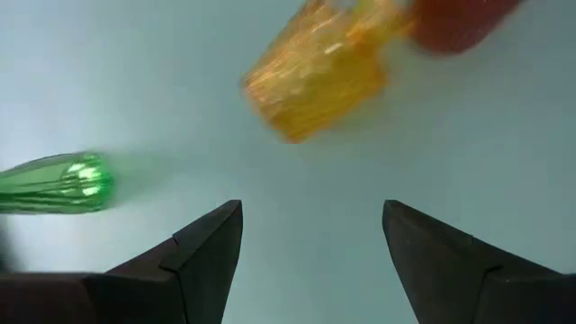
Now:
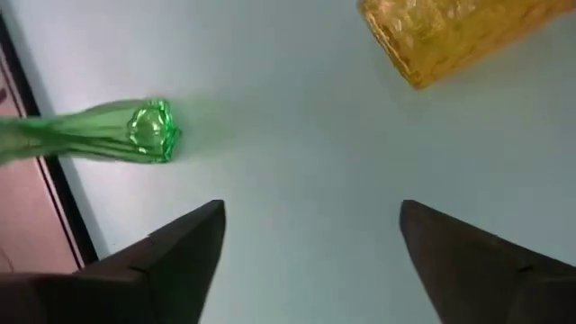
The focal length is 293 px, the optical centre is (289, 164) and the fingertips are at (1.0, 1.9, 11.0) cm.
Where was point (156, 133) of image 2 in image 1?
[90, 184]
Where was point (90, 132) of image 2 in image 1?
[17, 189]
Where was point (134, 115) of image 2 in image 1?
[66, 169]
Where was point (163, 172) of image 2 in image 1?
[98, 220]
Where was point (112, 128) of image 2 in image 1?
[42, 183]
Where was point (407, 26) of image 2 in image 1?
[273, 100]
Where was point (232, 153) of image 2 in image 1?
[162, 198]
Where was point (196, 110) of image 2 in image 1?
[126, 162]
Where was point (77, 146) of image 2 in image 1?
[2, 203]
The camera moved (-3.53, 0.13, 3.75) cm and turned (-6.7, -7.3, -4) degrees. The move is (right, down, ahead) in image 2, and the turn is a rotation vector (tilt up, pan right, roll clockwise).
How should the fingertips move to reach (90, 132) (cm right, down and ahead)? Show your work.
Match in image 1: (17, 189)
Lens distortion: small
With the camera's turn undone = (17, 189) rotated by (6.7, 7.3, 4) degrees = (79, 138)
Disparity in x = 79 − 90 = -11 px
Pixels from centre = 79 − 289 = -210 px
Depth = (focal length × move right − pixels from centre × move ahead) / disparity = (293 × (-3.53) − (-210) × 3.75) / (-11) = (-1034.29 − (-787.5)) / (-11) = -246.79 / (-11) = 22.4 cm
Right of the camera ≈ -15.5 cm
Down from the camera ≈ -2.4 cm
From the fingertips = (right, down, depth) − fingertips = (-15.5, -2.4, 22.4) − (1.0, 1.9, 11.0) = (-16.5, -4.3, 11.4) cm
Between the fingers? no
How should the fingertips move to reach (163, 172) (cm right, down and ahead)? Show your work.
Match in image 1: (98, 220)
Lens distortion: small, but the parallax is too slight for a reliable depth
Estimated depth ≈ 28.5 cm
Right of the camera = (x − centre x) × depth / focal length = (163 − 289) × 28.5 / 293 = -12.3 cm
Down from the camera = (y − centre y) × depth / focal length = (172 − 164) × 28.5 / 293 = 0.8 cm
From the fingertips = (right, down, depth) − fingertips = (-12.3, 0.8, 28.5) − (1.0, 1.9, 11.0) = (-13.3, -1.1, 17.5) cm
Between the fingers? no
